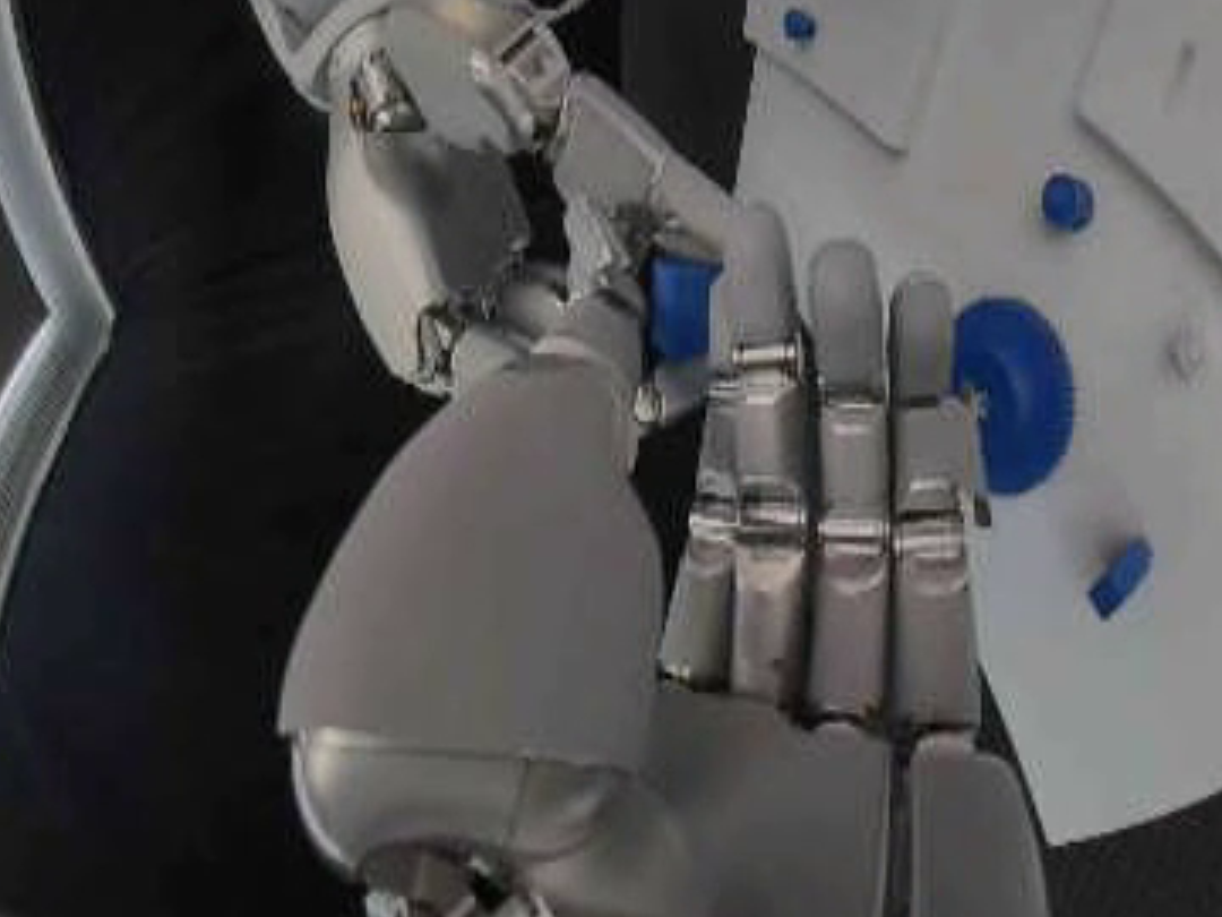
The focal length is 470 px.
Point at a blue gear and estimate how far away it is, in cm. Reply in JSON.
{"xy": [1009, 399], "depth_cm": 13.2}
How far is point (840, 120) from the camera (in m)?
0.209
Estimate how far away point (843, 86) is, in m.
0.188
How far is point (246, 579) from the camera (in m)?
0.690
